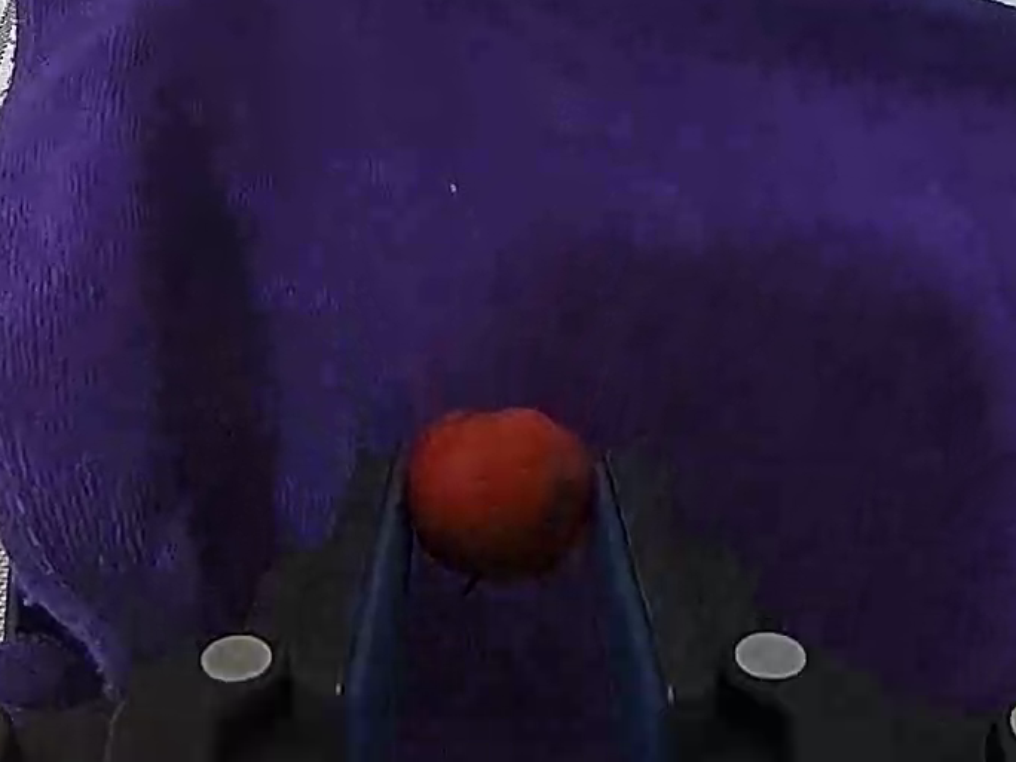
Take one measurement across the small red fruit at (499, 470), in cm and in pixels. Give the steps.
True size ≈ 2.1 cm
Edge pixels: (499, 412), (499, 578)
Size in pixels = 578 − 412 = 166 px
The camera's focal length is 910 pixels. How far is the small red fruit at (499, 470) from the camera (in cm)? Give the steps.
Distance = focal length × true size ÷ size in pixels = 910 × 2.1 ÷ 166 = 11.5 cm
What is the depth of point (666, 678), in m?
0.075
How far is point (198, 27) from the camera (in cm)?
16.0
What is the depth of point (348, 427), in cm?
14.6
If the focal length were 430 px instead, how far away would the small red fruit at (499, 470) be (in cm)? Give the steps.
Distance = focal length × true size ÷ size in pixels = 430 × 2.1 ÷ 166 = 5.4 cm
